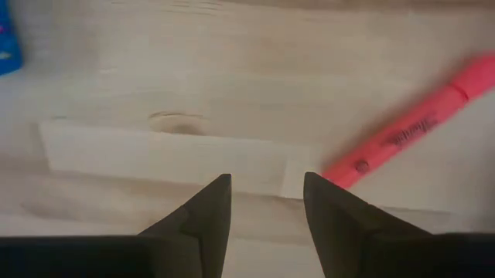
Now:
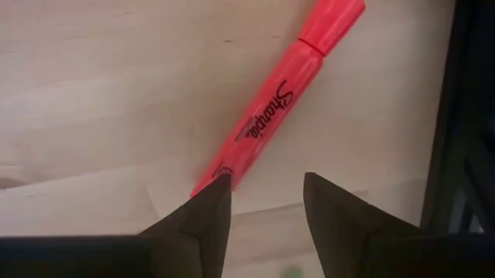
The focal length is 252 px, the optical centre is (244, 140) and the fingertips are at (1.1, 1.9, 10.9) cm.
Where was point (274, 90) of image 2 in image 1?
[422, 115]
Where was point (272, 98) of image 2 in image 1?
[420, 121]
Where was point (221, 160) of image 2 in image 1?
[361, 156]
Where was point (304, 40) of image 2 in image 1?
[456, 86]
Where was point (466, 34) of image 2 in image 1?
out of view
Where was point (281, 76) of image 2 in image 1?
[432, 108]
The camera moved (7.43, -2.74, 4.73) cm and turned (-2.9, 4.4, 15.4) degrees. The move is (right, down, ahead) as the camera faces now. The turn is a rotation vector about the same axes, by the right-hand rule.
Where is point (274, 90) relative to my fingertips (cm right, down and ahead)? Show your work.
Same point in image 1: (422, 115)
Lens distortion: small
Without the rotation = (422, 115) rotated by (2.9, -4.4, -15.4) degrees = (382, 61)
Shift in x = 382 - 274 = 108 px
Pixels from centre = 382 - 244 = 138 px
Depth = (focal length * move right - pixels from centre * move ahead) / shift = (252 * 7.43 - 138 * 4.73) / 108 = (1872.36 - 652.74) / 108 = 1219.62 / 108 = 11.3 cm
Right of the camera = (x - centre x) * depth / focal length = (274 - 244) * 11.3 / 252 = 1.3 cm
Down from the camera = (y - centre y) * depth / focal length = (90 - 140) * 11.3 / 252 = -2.2 cm
From the fingertips = (right, down, depth) - fingertips = (1.3, -2.2, 11.3) - (1.1, 1.9, 10.9) = (0.2, -4.1, 0.4) cm
Between the fingers? no
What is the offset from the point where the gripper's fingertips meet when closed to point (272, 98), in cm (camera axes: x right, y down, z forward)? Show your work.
Same point in image 1: (420, 121)
Lens distortion: small
Without the rotation = (420, 121) rotated by (2.9, -4.4, -15.4) degrees = (382, 68)
Shift in x = 382 - 272 = 110 px
Pixels from centre = 382 - 244 = 138 px
Depth = (focal length * move right - pixels from centre * move ahead) / shift = (252 * 7.43 - 138 * 4.73) / 110 = (1872.36 - 652.74) / 110 = 1219.62 / 110 = 11.1 cm
Right of the camera = (x - centre x) * depth / focal length = (272 - 244) * 11.1 / 252 = 1.2 cm
Down from the camera = (y - centre y) * depth / focal length = (98 - 140) * 11.1 / 252 = -1.8 cm
From the fingertips = (right, down, depth) - fingertips = (1.2, -1.8, 11.1) - (1.1, 1.9, 10.9) = (0.1, -3.7, 0.2) cm
Between the fingers? no
